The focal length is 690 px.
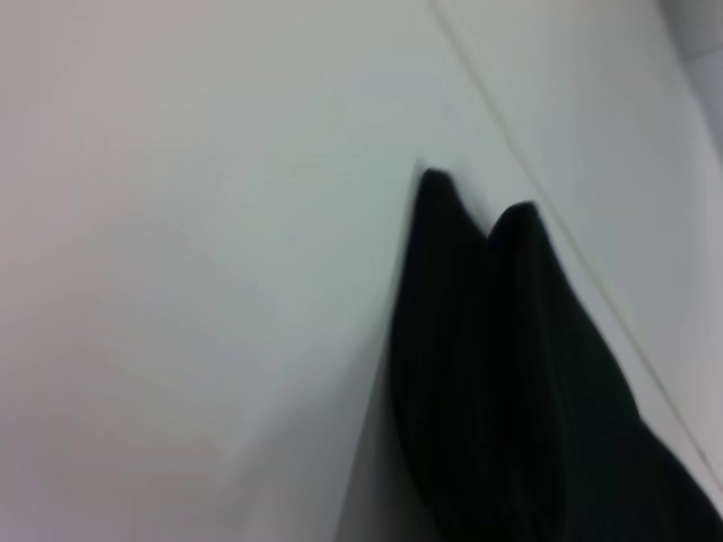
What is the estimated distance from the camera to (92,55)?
17.2 centimetres

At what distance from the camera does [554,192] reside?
16.63 inches

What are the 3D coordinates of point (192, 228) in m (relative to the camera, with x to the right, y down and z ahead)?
(-0.044, -0.013, 0.187)

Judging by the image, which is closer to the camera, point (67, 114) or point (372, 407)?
point (67, 114)

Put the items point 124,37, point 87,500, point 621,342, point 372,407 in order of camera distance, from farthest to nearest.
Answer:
point 621,342 → point 372,407 → point 124,37 → point 87,500

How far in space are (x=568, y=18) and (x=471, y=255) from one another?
1.061ft

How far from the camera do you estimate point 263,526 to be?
0.591ft

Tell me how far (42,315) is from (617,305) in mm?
411

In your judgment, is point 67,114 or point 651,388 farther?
point 651,388

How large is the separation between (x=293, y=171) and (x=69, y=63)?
79 millimetres

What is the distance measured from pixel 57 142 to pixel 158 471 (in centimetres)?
7.9

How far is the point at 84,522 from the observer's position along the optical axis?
0.14 m

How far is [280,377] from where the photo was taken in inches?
7.87

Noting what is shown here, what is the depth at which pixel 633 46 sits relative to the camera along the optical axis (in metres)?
0.71

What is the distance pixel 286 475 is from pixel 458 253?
0.443 ft

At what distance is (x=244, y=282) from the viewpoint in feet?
0.65

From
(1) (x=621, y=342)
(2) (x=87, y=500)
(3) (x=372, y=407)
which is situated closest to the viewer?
(2) (x=87, y=500)

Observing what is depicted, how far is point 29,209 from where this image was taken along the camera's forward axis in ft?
0.49

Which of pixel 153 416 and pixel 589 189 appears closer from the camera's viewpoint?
pixel 153 416

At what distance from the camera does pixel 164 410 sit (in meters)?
0.17

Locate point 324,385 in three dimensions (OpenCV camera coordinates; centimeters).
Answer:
(-0.9, 3.5, 21.4)

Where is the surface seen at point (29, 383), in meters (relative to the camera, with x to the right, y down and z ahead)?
(-0.066, 0.022, 0.141)

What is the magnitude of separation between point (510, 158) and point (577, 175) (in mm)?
111
